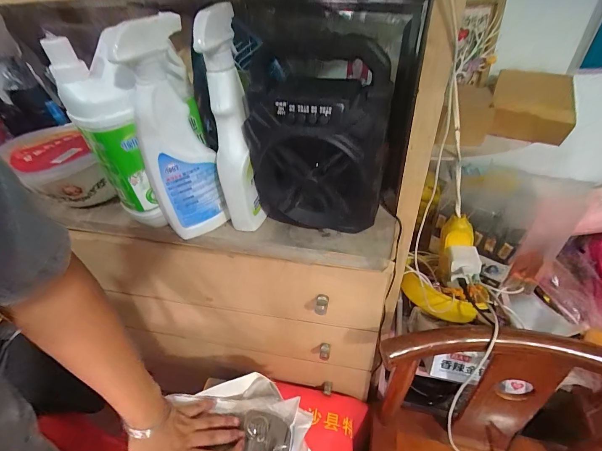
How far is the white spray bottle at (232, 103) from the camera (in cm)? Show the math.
Edges: (209, 7), (246, 232)
Actual size ≈ 28.7 cm
Size in pixels = sqrt((246 - 209)^2 + (232 - 7)^2) = 228 px
Focal length ≈ 300 px
Distance from the camera = focal length * actual size / size in pixels = 300 * 28.7 / 228 = 37.8 cm
